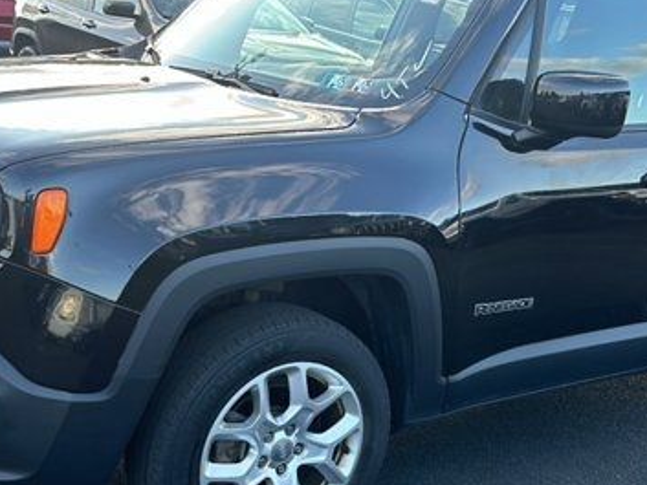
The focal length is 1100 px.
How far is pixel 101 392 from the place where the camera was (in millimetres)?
2755

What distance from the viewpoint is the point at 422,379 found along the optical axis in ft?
11.1

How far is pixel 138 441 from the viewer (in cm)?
297

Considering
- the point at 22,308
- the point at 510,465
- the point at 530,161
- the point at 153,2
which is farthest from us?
the point at 153,2

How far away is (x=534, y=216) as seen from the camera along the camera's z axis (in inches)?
137

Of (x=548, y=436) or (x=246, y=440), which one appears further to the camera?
(x=548, y=436)

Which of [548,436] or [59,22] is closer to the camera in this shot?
[548,436]

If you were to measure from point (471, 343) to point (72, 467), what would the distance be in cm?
132

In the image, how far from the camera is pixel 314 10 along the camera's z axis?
3.93 metres

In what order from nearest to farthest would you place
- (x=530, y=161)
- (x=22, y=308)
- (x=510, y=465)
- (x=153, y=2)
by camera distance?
(x=22, y=308) < (x=530, y=161) < (x=510, y=465) < (x=153, y=2)

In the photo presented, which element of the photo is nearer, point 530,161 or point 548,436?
point 530,161

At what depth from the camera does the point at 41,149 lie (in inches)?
109

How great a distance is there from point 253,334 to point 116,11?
4269mm

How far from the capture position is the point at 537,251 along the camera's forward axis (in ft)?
11.5

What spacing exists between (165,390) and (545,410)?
2217 mm

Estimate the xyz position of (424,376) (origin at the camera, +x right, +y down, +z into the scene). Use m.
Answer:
(0.31, 0.42, 3.38)

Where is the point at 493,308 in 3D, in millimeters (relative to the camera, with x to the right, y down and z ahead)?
(543, 210, 3462)

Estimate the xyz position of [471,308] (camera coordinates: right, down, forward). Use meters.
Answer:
(0.46, 0.21, 3.40)

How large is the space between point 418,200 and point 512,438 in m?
1.52

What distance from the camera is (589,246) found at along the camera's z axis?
12.0 ft

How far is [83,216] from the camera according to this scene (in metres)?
2.68

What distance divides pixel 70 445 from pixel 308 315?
2.50 ft

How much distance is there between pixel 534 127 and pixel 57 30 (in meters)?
7.89
